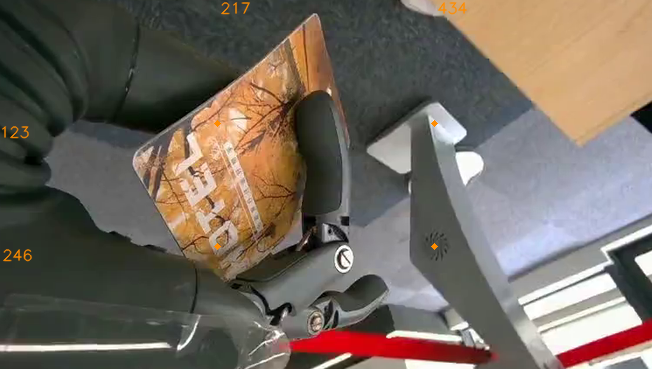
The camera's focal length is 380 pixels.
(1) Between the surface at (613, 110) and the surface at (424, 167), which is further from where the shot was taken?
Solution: surface at (424, 167)
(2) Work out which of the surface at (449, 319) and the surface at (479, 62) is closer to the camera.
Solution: surface at (479, 62)
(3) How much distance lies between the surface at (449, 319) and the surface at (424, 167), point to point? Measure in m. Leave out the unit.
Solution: 3.01
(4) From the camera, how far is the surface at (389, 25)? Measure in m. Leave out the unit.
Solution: 1.20
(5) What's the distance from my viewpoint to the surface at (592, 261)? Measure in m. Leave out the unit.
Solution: 3.12
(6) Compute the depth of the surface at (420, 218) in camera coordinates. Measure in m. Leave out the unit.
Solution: 1.33
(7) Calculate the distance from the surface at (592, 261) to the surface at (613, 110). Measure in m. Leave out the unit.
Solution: 3.32
